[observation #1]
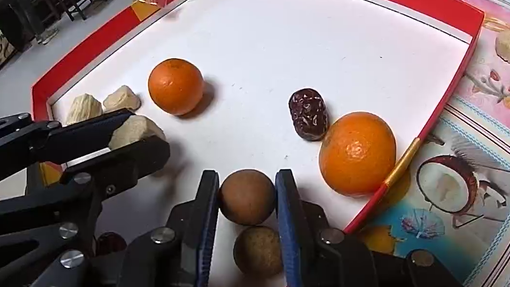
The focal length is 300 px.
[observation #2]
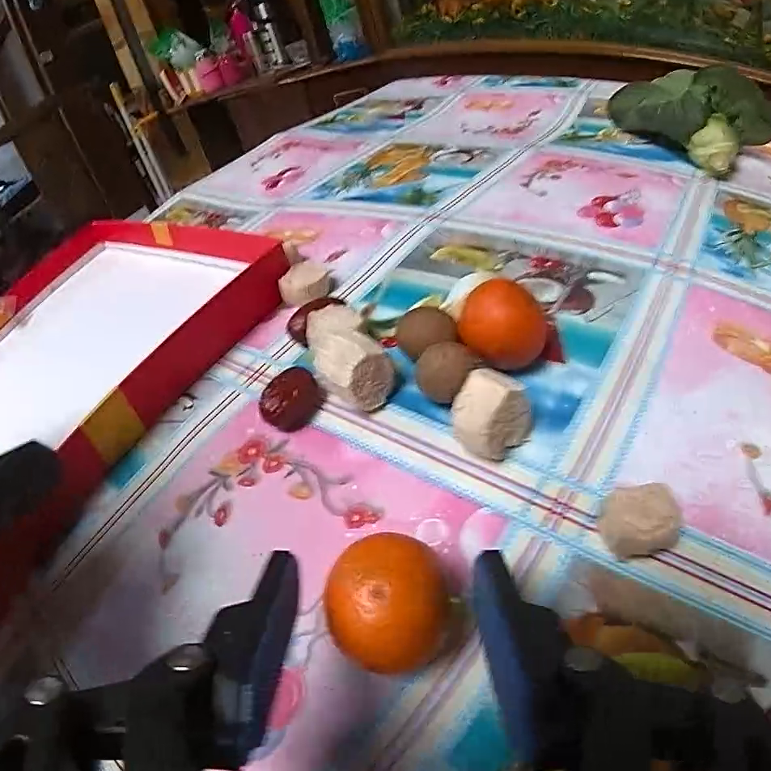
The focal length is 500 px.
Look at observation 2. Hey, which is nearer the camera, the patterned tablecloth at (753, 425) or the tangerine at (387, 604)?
the tangerine
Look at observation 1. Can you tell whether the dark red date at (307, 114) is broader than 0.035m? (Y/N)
N.
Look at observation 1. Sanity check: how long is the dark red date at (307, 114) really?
Probably 0.026m.
